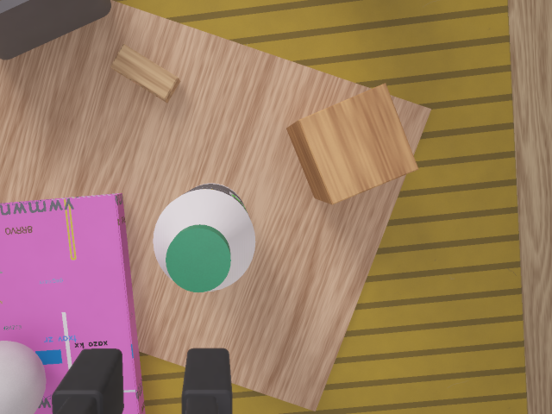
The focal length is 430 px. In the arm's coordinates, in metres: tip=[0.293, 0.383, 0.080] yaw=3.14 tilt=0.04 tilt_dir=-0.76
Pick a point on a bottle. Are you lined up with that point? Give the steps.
Bottle: pixel (204, 245)
Going straight down, the gripper lands at: (190, 277)
Error right in the image ≈ 0.007 m
Error up in the image ≈ 0.015 m
Image right, in the arm's axes = (cos(yaw), sin(yaw)) = (cos(3.14), sin(3.14)) = (-1.000, 0.002)
Image up, in the arm's axes = (-sin(yaw), cos(yaw)) = (-0.002, -1.000)
Move = error right · image right + error up · image up = 0.007 · (-1.000, 0.002) + 0.015 · (-0.002, -1.000) = (-0.007, -0.015) m
Target = tip + move = (0.293, 0.383) + (-0.007, -0.015) = (0.286, 0.368) m
Length of the move = √((-0.007)² + (-0.015)²) = 0.017 m
Lined up (within 0.02 m)? 0.017 < 0.02, so yes
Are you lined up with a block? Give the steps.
Block: pixel (352, 146)
Going straight down, the gripper lands at: (190, 277)
Error right in the image ≈ 0.102 m
Error up in the image ≈ 0.064 m
Image right, in the arm's axes = (cos(yaw), sin(yaw)) = (cos(3.14), sin(3.14)) = (-1.000, 0.002)
Image up, in the arm's axes = (-sin(yaw), cos(yaw)) = (-0.002, -1.000)
Move = error right · image right + error up · image up = 0.102 · (-1.000, 0.002) + 0.064 · (-0.002, -1.000) = (-0.102, -0.064) m
Target = tip + move = (0.293, 0.383) + (-0.102, -0.064) = (0.191, 0.319) m
Length of the move = √((-0.102)² + (-0.064)²) = 0.120 m
Lined up (within 0.02 m)? 0.120 ≥ 0.02, so no
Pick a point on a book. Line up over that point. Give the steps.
Book: pixel (35, 284)
Going straight down, the gripper lands at: (190, 277)
Error right in the image ≈ -0.139 m
Error up in the image ≈ -0.043 m
Image right, in the arm's axes = (cos(yaw), sin(yaw)) = (cos(3.14), sin(3.14)) = (-1.000, 0.002)
Image up, in the arm's axes = (-sin(yaw), cos(yaw)) = (-0.002, -1.000)
Move = error right · image right + error up · image up = -0.139 · (-1.000, 0.002) + (-0.043) · (-0.002, -1.000) = (0.139, 0.043) m
Target = tip + move = (0.293, 0.383) + (0.139, 0.043) = (0.432, 0.426) m
Length of the move = √(0.139² + 0.043²) = 0.145 m
Already lined up (within 0.02 m)? 0.145 ≥ 0.02, so no
